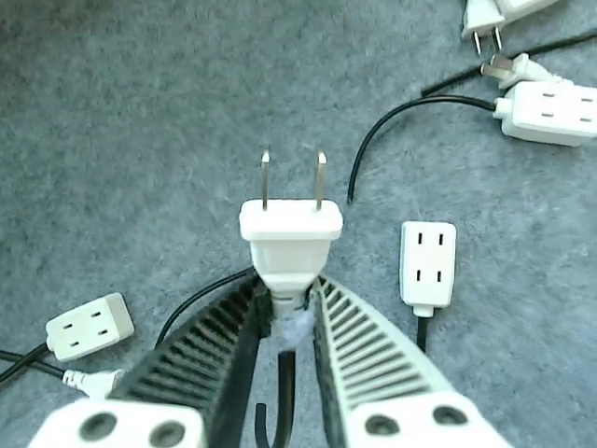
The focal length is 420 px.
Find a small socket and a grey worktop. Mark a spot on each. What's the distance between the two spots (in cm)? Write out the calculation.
Small socket: at (428, 264), depth: about 24.8 cm
Grey worktop: at (141, 112), depth: about 28.9 cm
Offset across the image: about 20.9 cm
Depth offset = 28.9 - 24.8 = 4.1 cm
Straight-line distance = sqrt(offset across the image^2 + depth offset^2) = sqrt(20.9^2 + 4.1^2) = 21.3 cm
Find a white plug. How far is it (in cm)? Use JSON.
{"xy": [291, 229], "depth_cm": 10.0}
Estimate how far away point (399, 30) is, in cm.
27.1
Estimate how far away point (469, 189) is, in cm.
26.5
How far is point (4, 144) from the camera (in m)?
0.299
